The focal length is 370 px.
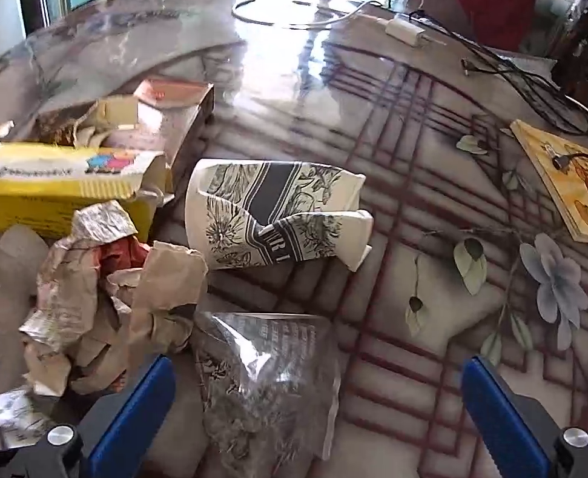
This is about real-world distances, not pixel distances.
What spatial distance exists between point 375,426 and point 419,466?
0.098ft

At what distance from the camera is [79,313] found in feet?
0.36

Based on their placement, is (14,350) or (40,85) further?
(40,85)

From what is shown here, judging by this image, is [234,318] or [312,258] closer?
[234,318]

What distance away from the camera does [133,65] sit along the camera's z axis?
294 millimetres

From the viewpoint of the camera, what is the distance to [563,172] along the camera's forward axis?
0.970 feet

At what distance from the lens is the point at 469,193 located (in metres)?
0.25

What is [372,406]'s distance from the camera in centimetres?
15.6

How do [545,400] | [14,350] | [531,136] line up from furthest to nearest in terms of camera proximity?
[531,136], [545,400], [14,350]

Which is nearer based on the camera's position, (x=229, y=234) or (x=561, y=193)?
(x=229, y=234)

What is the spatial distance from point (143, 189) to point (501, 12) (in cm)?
98.2

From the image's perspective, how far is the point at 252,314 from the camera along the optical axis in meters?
0.17

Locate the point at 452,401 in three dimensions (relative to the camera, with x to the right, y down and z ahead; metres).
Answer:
(0.078, 0.081, 0.161)

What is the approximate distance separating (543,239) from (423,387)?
16.8 centimetres

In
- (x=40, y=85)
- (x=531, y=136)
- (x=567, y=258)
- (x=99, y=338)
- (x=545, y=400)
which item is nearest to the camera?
(x=99, y=338)

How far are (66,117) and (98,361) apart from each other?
0.501ft

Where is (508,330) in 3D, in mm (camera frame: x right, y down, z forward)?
(127, 53, 190)

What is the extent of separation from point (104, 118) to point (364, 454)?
22.1 centimetres

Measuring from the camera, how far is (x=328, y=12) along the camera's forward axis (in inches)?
17.04

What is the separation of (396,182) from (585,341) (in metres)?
0.18

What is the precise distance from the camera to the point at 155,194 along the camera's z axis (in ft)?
0.53

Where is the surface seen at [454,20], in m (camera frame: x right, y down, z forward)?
(0.410, -0.586, 0.796)

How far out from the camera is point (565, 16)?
657 millimetres
